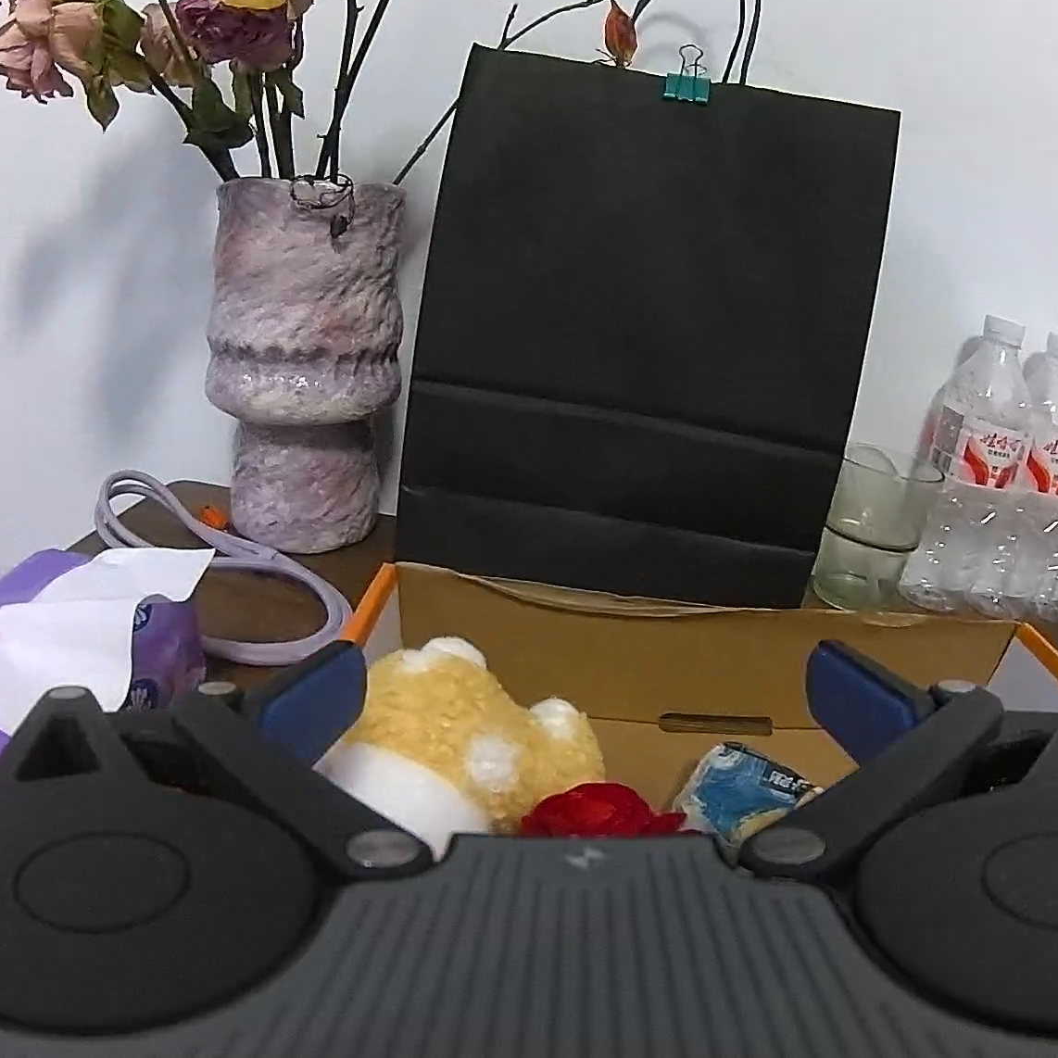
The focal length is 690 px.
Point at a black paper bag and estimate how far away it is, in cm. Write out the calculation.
Location: (650, 282)
Opposite edges: (421, 301), (860, 367)
Apparent span = √((860 − 421)² + (367 − 301)²) = 444 px
Real span ≈ 24.9 cm
Distance = focal length × real span / apparent span = 690 × 24.9 / 444 = 38.7 cm
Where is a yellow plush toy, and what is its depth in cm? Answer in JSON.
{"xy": [440, 750], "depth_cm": 18.5}
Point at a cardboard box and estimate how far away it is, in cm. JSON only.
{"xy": [666, 679], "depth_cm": 31.8}
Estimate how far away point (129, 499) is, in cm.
46.9
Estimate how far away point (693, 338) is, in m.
0.374
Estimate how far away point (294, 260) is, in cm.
35.7
